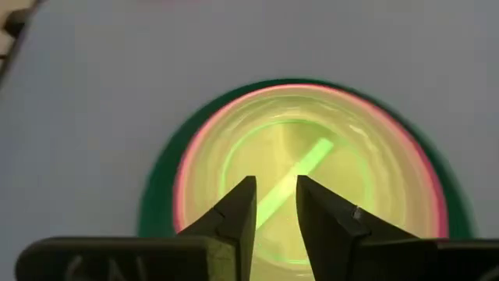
Is the small translucent green plate seen at (x=313, y=168) beyond where the jaws end up after a 20cm advance along their pointing direction? Return a boolean.

false

lateral delta fingertips to the small translucent green plate seen at (x=313, y=168)
Report lengths in centimetres. A rough figure will do. Use signs: + is right.

+4

